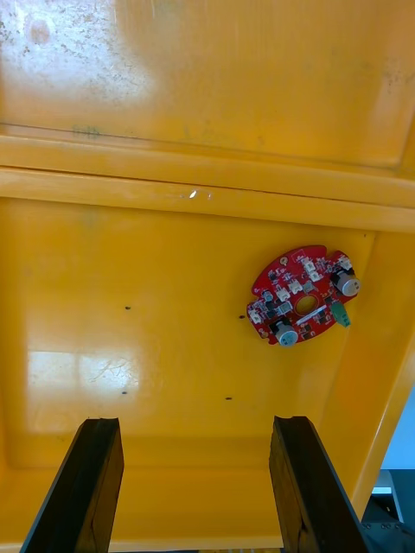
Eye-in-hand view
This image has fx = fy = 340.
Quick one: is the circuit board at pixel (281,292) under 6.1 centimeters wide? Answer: no
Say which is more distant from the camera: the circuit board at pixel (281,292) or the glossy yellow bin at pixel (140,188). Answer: the circuit board
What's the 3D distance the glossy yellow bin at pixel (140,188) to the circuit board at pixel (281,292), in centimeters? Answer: around 14.1 centimeters
